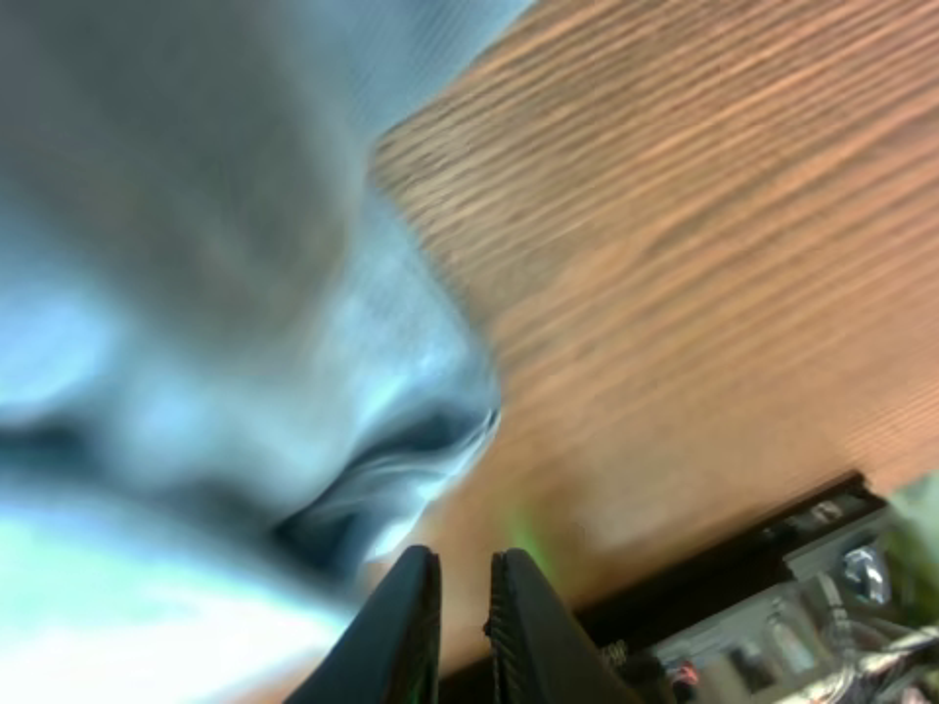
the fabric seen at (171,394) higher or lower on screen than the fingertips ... higher
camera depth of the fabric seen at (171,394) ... 0.115m
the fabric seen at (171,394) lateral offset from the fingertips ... 0.053m left
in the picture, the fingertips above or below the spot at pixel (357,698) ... above
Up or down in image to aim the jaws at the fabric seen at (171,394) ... up
